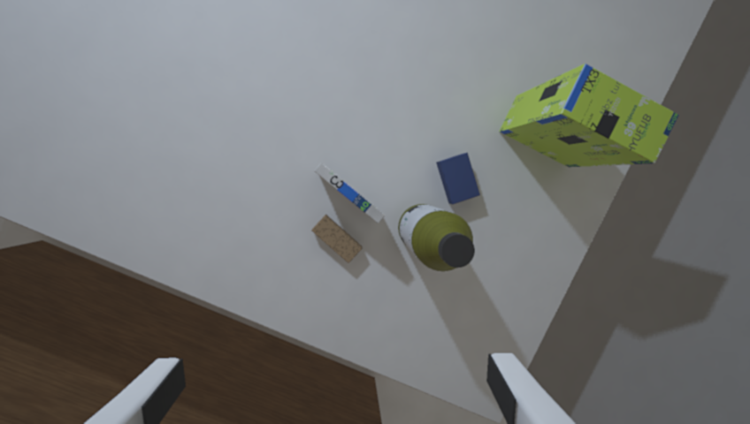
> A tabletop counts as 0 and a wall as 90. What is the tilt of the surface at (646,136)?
approximately 0 degrees
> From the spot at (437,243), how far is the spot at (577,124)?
approximately 17.3 cm
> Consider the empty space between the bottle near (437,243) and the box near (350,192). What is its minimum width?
approximately 2.7 cm
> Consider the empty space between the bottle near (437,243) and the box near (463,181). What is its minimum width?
approximately 1.6 cm
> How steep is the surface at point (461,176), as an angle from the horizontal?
approximately 0 degrees
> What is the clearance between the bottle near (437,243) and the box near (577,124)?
approximately 12.8 cm
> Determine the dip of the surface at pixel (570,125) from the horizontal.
approximately 90 degrees
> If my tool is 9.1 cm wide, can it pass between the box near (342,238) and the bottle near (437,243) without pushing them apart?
nope
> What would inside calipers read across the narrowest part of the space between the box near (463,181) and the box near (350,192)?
approximately 8.7 cm
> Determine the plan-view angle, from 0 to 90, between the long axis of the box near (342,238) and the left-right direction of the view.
approximately 43 degrees
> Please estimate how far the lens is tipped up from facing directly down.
approximately 7 degrees
